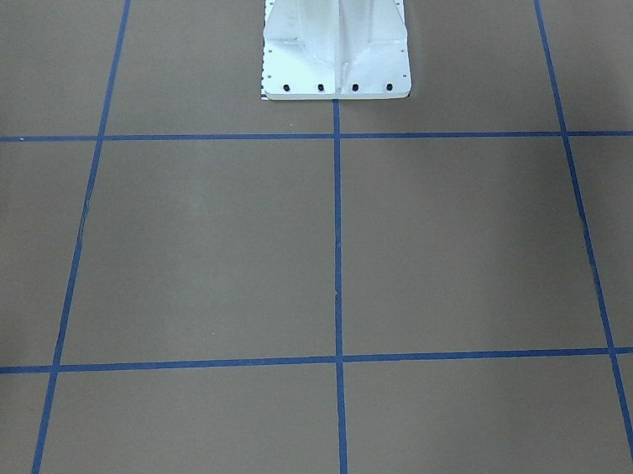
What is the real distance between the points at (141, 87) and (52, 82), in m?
0.154
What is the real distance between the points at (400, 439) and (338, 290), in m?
0.239
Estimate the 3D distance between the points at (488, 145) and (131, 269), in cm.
61.8
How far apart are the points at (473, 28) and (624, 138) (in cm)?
35.7
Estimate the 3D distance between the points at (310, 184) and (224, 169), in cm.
14.5
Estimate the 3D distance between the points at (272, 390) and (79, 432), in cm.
25.9
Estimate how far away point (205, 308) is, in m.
0.854
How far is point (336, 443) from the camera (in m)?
0.785
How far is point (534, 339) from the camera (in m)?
0.858
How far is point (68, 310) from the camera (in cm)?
84.5
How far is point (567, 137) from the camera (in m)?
1.018
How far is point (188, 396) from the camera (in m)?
0.804
